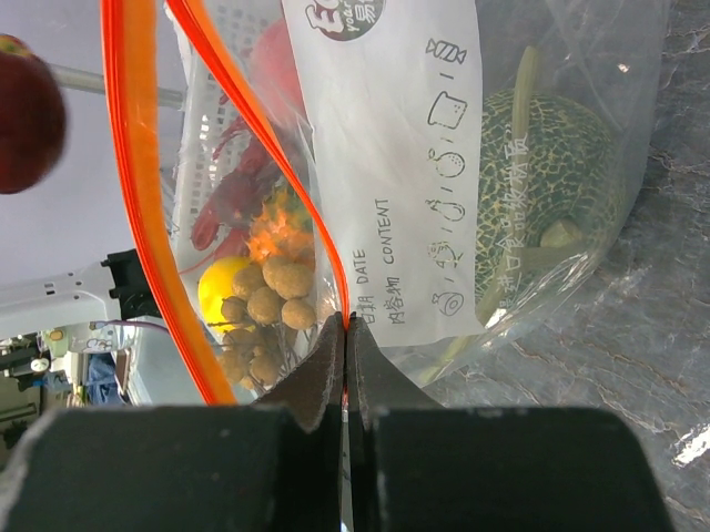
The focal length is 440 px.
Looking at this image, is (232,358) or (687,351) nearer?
(687,351)

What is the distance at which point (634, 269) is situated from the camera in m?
0.26

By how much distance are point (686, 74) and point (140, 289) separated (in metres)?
0.55

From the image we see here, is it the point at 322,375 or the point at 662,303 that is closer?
the point at 322,375

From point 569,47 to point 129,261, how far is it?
522mm

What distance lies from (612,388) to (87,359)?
154.8 cm

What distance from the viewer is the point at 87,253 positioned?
2.728 feet

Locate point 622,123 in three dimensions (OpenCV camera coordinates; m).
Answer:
(0.160, -0.085, 0.254)

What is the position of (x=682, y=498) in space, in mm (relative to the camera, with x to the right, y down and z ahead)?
(190, 134, 248)

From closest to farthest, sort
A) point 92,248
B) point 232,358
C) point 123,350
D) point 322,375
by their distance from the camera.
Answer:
point 322,375 < point 232,358 < point 92,248 < point 123,350

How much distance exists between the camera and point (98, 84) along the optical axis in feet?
1.74

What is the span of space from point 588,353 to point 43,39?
78.6 centimetres

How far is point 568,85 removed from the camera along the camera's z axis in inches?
10.53

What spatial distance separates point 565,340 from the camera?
290 millimetres

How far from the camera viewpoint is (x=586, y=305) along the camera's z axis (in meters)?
0.28

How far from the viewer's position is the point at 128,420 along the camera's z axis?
33 millimetres

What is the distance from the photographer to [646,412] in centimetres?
25.8
